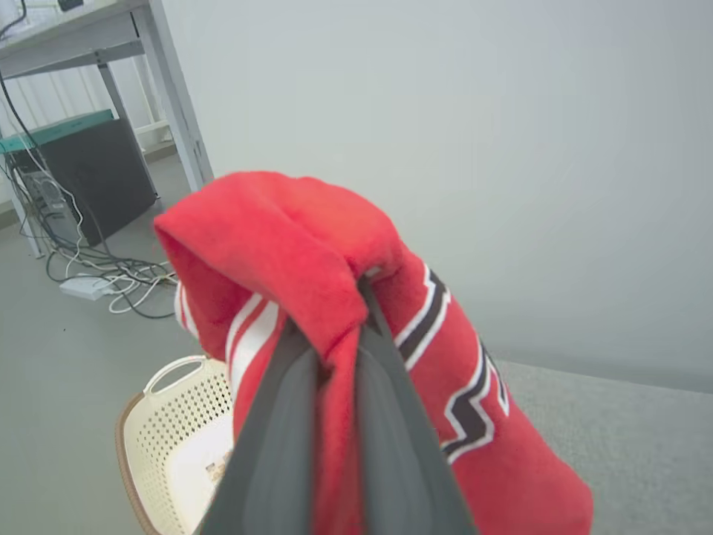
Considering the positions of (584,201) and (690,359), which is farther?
(690,359)

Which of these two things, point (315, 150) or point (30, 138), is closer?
point (315, 150)

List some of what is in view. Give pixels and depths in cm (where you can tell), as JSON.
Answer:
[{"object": "garment", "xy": [285, 230]}, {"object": "cream perforated basket", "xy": [165, 430], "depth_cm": 61.7}]

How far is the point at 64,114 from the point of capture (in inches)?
86.68

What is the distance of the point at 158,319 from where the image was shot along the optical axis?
1.055m

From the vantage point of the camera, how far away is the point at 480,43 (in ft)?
1.367

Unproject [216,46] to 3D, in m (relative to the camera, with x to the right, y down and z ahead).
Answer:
(-0.213, -0.338, 0.532)

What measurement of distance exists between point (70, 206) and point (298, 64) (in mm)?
1390

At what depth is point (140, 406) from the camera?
1.995 ft

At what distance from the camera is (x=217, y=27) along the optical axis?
51.6 centimetres

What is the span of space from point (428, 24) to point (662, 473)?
18.76 inches

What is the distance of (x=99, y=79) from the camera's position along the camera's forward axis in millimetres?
2351

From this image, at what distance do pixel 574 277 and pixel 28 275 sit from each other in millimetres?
1907

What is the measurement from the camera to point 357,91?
19.56 inches

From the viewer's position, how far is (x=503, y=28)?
0.402 m

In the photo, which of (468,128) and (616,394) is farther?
(468,128)

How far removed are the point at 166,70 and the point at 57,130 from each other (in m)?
1.038

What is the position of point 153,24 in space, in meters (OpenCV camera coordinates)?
(-0.365, -0.439, 0.616)
